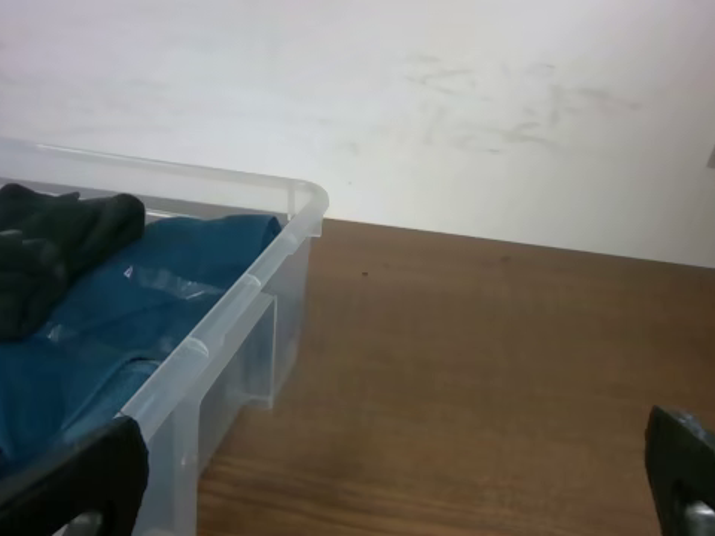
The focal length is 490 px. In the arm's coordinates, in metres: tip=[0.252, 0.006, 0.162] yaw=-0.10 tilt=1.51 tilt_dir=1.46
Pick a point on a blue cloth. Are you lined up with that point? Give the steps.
Blue cloth: at (33, 389)
Going straight down, the gripper lands: below the picture
Gap right in the picture ≈ -0.140 m
Gap up in the picture ≈ 0.089 m
Picture right, in the arm's axes = (cos(yaw), sin(yaw)) = (cos(-0.10), sin(-0.10)) = (0.995, -0.100)
Picture up, in the arm's axes = (-sin(yaw), cos(yaw)) = (0.100, 0.995)
Move = gap right * picture right + gap up * picture up = -0.140 * (0.995, -0.100) + 0.089 * (0.100, 0.995) = (-0.130, 0.103) m
New position = tip + move = (0.252, 0.006) + (-0.130, 0.103) = (0.122, 0.109) m
Distance to move = sqrt((-0.130)^2 + 0.103^2) = 0.166 m
Lined up (within 0.02 m)? 0.166 >= 0.02, so no
